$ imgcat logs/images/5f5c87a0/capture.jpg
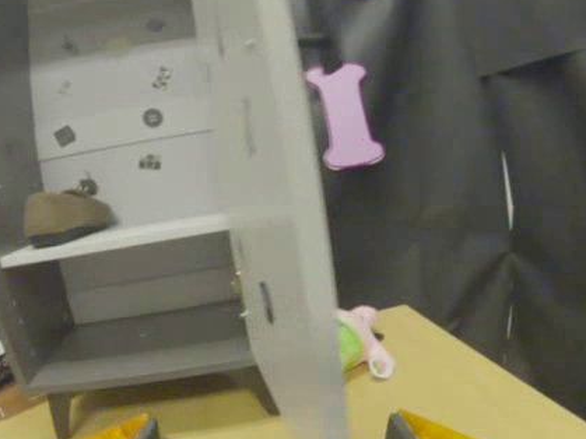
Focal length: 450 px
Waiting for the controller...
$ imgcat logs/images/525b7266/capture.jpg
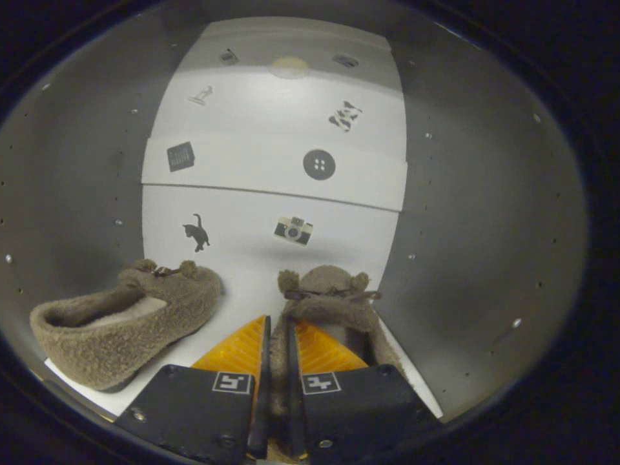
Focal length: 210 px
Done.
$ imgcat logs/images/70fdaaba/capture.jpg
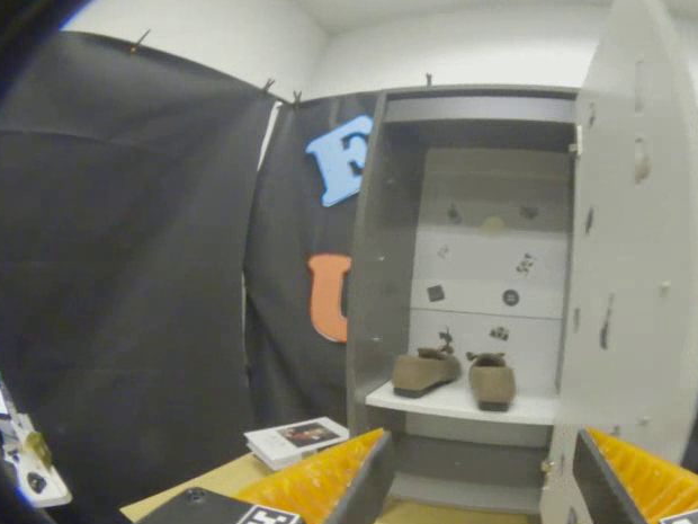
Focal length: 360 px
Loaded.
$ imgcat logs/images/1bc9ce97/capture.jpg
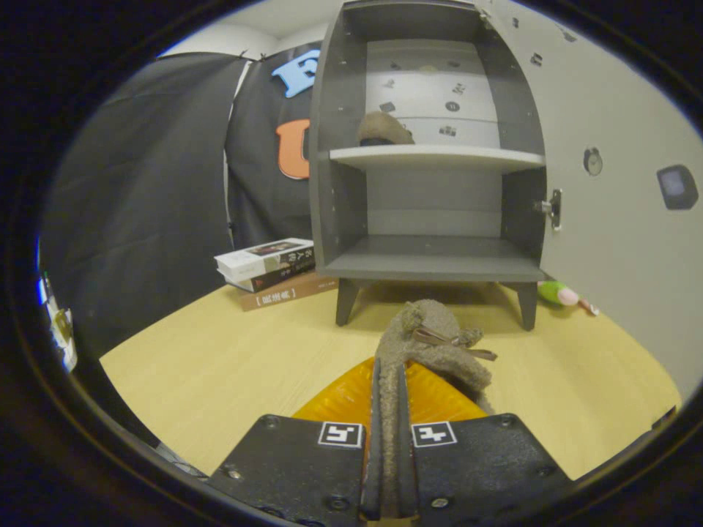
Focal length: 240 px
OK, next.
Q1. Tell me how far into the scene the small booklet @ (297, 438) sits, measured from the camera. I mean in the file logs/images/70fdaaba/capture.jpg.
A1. The small booklet @ (297, 438) is at a depth of 78.9 centimeters.

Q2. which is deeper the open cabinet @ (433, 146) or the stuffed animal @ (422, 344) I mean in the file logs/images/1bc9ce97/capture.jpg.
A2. Seen from the camera, of the open cabinet @ (433, 146) and the stuffed animal @ (422, 344) the further one is the open cabinet.

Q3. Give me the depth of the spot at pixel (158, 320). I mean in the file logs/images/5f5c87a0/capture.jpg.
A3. Seen from the camera, the spot at pixel (158, 320) lies at a depth of 75.2 centimeters.

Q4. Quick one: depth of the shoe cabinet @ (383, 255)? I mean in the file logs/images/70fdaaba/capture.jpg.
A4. Measured from the camera, the shoe cabinet @ (383, 255) is 68.1 centimeters away.

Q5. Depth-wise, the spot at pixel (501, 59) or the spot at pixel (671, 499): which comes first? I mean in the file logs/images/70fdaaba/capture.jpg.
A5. Between the spot at pixel (671, 499) and the spot at pixel (501, 59), the nearer to the camera turns out to be the spot at pixel (671, 499).

